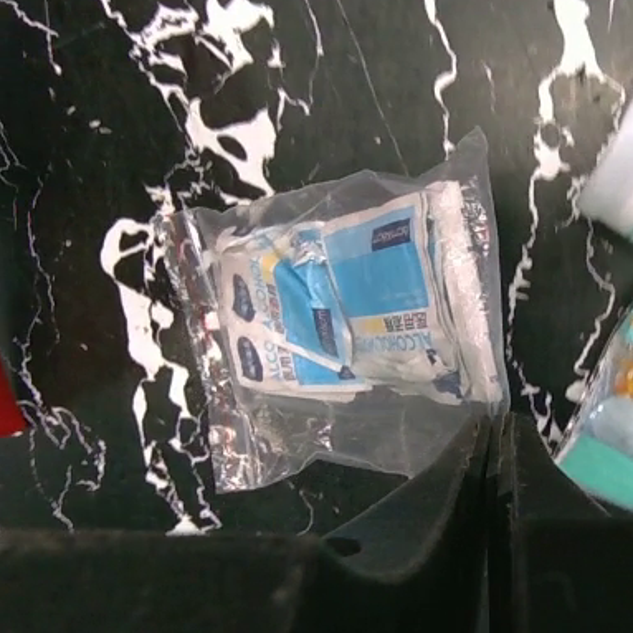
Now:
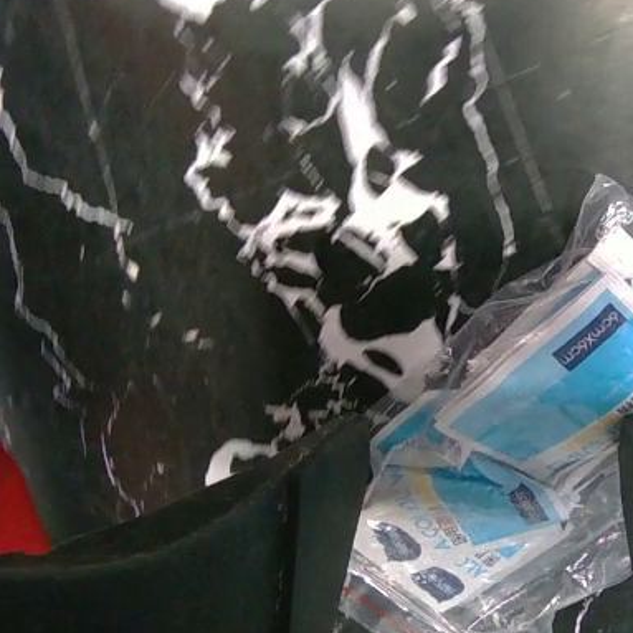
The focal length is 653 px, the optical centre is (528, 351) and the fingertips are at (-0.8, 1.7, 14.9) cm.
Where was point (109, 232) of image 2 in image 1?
[43, 37]
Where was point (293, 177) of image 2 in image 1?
out of view
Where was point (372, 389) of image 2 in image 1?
[224, 173]
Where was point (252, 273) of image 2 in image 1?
[139, 70]
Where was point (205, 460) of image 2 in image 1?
[101, 236]
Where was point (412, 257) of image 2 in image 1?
[250, 57]
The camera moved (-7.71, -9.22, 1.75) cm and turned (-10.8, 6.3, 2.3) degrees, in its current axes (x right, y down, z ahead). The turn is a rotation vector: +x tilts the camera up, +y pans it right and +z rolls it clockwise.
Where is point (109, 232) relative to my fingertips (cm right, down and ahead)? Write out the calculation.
Same point in image 1: (43, 37)
Lens distortion: small
Corrected for the turn = (43, 37) rotated by (10.8, -6.3, -2.3) degrees = (-172, -150)
Shift in y = -150 − 232 = -382 px
Pixels from centre = -150 − 351 = -501 px
Depth = (focal length × move down − pixels from centre × move ahead) ÷ shift = (653 × (-9.22) − (-501) × 1.75) ÷ (-382) = (-6020.66 − (-876.75)) ÷ (-382) = -5143.91 ÷ (-382) = 13.5 cm
Right of the camera = (x − centre x) × depth ÷ focal length = (109 − 528) × 13.5 ÷ 653 = -8.7 cm
Down from the camera = (y − centre y) × depth ÷ focal length = (232 − 351) × 13.5 ÷ 653 = -2.5 cm
From the fingertips = (right, down, depth) − fingertips = (-8.7, -2.5, 13.5) − (-0.8, 1.7, 14.9) = (-7.9, -4.2, -1.4) cm
If I closed now, would that point be between the fingertips? no
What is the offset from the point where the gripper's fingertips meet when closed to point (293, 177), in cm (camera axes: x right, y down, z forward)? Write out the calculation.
Same point in image 1: out of view, so can't triangulate
Estimated depth ≈ 13.0 cm
Right of the camera = (x − centre x) × depth ÷ focal length = (293 − 528) × 13.0 ÷ 653 = -4.7 cm
Down from the camera = (y − centre y) × depth ÷ focal length = (177 − 351) × 13.0 ÷ 653 = -3.5 cm
From the fingertips = (right, down, depth) − fingertips = (-4.7, -3.5, 13.0) − (-0.8, 1.7, 14.9) = (-3.9, -5.2, -1.9) cm
If I closed now, would that point be between the fingertips? no
